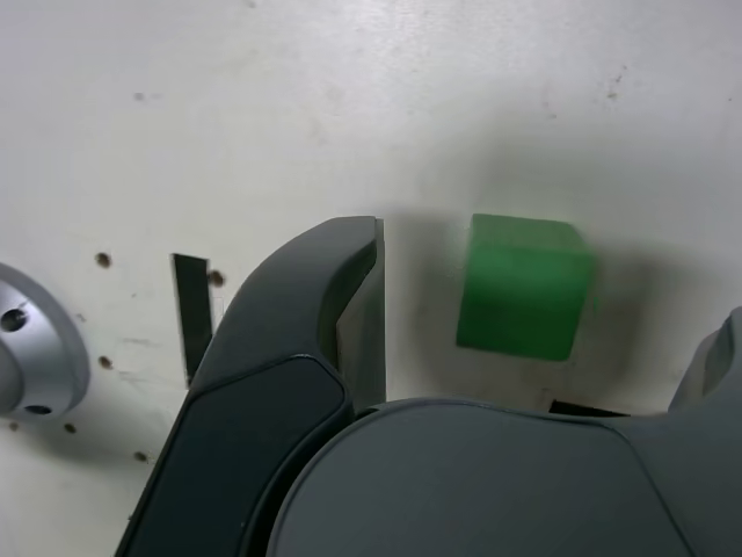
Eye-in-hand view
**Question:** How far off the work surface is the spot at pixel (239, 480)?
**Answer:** It's 0.147 m up.

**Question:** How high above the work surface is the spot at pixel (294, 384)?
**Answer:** It's 0.131 m up.

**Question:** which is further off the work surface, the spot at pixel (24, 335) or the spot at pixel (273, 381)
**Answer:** The spot at pixel (273, 381) is higher.

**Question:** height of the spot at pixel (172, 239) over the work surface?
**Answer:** It's 0.000 m up.

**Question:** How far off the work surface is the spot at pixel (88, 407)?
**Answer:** Its height is 0.000 m.

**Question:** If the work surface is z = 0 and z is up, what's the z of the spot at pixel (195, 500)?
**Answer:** Its height is 0.150 m.

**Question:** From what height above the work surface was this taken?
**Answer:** It's 0.187 m up.

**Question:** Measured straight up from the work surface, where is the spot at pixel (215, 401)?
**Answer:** Its height is 0.136 m.

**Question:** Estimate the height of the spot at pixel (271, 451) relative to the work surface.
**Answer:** It's 0.142 m up.

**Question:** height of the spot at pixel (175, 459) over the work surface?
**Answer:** Its height is 0.145 m.

